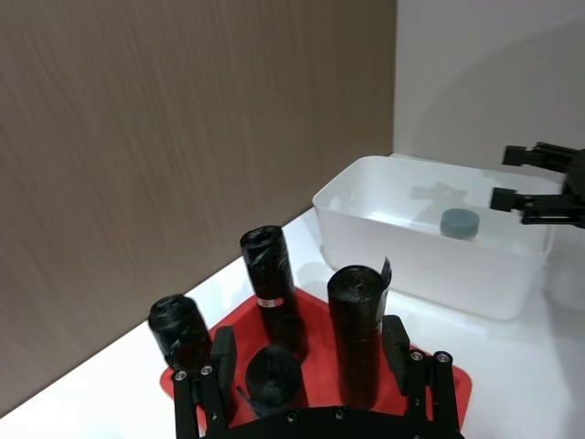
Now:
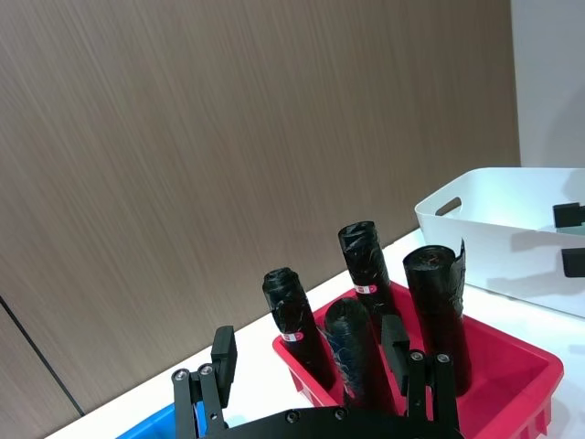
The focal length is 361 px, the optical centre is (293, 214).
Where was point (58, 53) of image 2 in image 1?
out of view
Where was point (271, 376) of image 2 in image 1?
[155, 409]
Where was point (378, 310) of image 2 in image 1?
[284, 323]
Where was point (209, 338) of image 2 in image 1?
[65, 367]
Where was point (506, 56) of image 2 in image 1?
[391, 41]
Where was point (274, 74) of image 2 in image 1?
[150, 25]
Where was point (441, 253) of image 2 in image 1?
[367, 277]
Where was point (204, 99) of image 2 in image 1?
[42, 47]
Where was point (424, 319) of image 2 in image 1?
[345, 346]
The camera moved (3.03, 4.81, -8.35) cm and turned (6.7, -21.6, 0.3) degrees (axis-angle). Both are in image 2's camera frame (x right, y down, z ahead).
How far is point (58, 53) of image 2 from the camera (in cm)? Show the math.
Same point in image 1: out of view, so can't triangulate
Depth by eye ≈ 42.9 cm
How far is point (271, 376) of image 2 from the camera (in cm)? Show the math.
Same point in image 1: (155, 409)
Lens distortion: small
With the camera's turn undone = (155, 409) rotated by (-6.7, 21.6, -0.3) degrees = (294, 452)
Parallax in y = 452 − 376 = 76 px
Pixels from centre = 452 − 214 = 238 px
Depth = (focal length × move down − pixels from centre × move ahead) / parallax = (361 × 4.81 − 238 × (-8.35)) / 76 = (1736.41 − (-1987.3)) / 76 = 3723.71 / 76 = 49.0 cm
